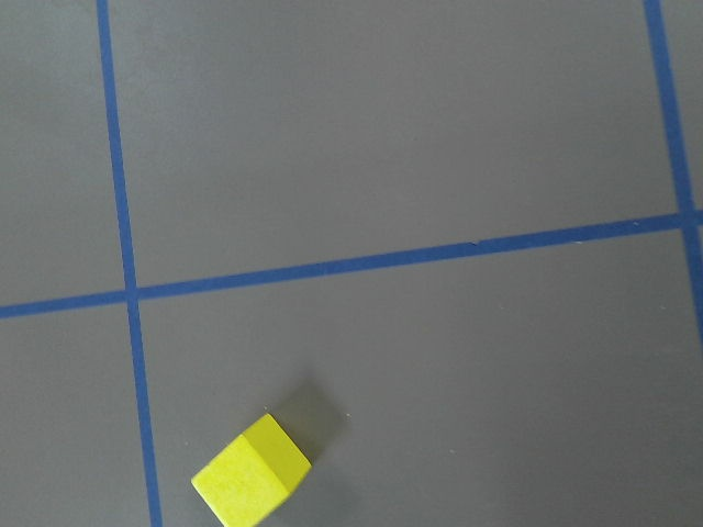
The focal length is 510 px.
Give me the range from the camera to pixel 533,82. Maybe 13.3 in.
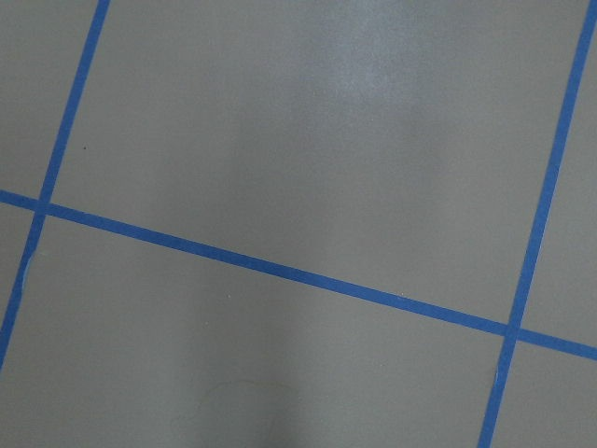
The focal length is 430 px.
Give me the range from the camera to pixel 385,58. Maybe 14.2 in.
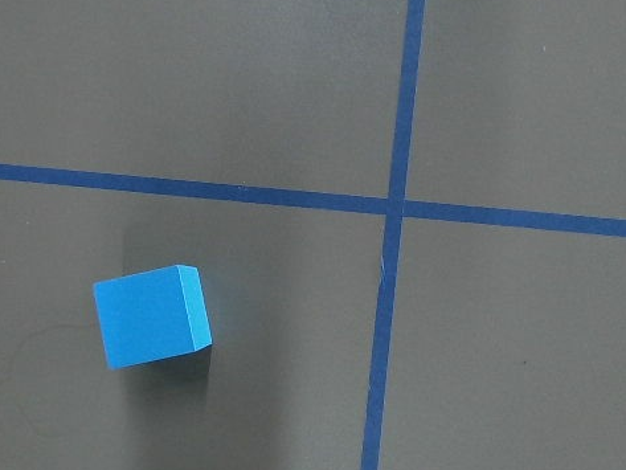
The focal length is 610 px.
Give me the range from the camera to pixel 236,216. Maybe 15.0 in.
